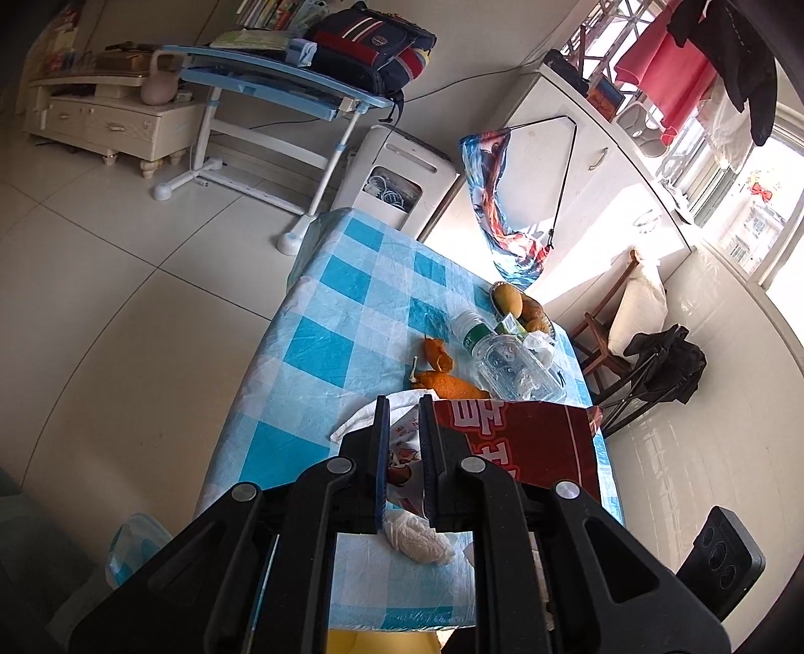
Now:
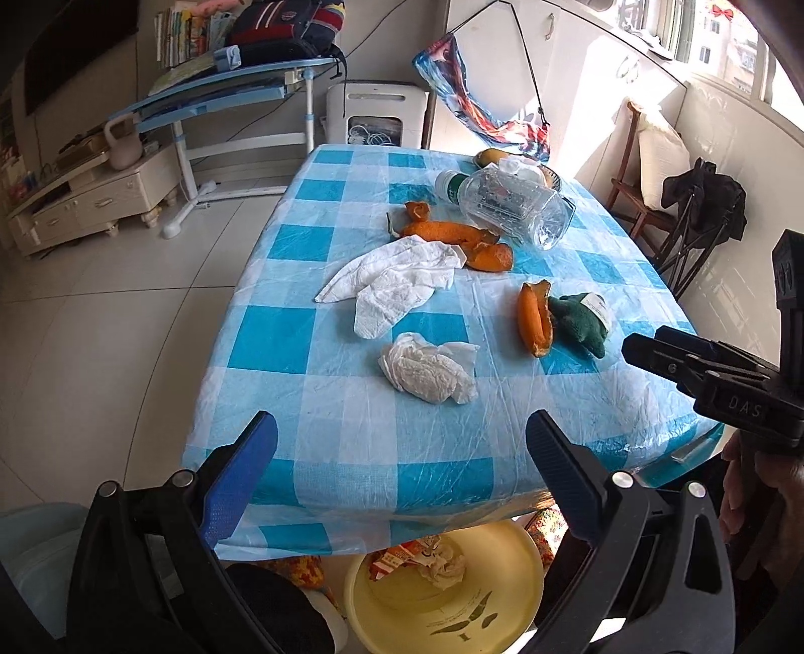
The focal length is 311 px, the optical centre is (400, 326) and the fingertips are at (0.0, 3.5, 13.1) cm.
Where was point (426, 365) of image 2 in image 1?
[424, 537]
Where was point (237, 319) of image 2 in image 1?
[246, 437]
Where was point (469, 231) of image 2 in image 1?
[475, 393]
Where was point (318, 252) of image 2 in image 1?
[336, 373]
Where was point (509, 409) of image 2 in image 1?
[470, 571]
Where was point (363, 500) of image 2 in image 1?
[352, 627]
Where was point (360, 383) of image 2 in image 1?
[363, 538]
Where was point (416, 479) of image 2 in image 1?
[398, 619]
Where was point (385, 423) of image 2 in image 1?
[380, 576]
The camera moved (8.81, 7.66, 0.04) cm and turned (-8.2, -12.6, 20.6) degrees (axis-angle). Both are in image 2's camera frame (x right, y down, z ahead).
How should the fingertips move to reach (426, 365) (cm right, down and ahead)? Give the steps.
Match in image 1: (424, 537)
Lens distortion: too large to triangulate
Estimated depth ≈ 18.5 cm
Right of the camera = (x - centre x) × depth / focal length = (426 - 400) × 18.5 / 311 = 1.5 cm
Down from the camera = (y - centre y) × depth / focal length = (365 - 326) × 18.5 / 311 = 2.3 cm
Offset = (right, down, depth) - fingertips = (1.5, 2.3, 18.5) - (0.0, 3.5, 13.1) = (1.5, -1.2, 5.4) cm
Between the fingers? no
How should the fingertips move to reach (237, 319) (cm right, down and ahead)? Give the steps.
Match in image 1: (246, 437)
Lens distortion: large, but it has little effect on this depth
With the camera's turn undone = (246, 437) rotated by (8.2, 12.6, -20.6) degrees = (363, 414)
Shift in x = 363 - 237 = 126 px
Pixels from centre = 363 - 400 = -37 px
Depth = (focal length × move right - pixels from centre × move ahead) / shift = (311 × 8.81 - (-37) × 0.04) / 126 = (2739.91 - (-1.48)) / 126 = 2741.39 / 126 = 21.8 cm
Right of the camera ≈ -12.7 cm
Down from the camera ≈ -0.5 cm
Offset = (right, down, depth) - fingertips = (-12.7, -0.5, 21.8) - (0.0, 3.5, 13.1) = (-12.7, -4.0, 8.7) cm
Between the fingers? no
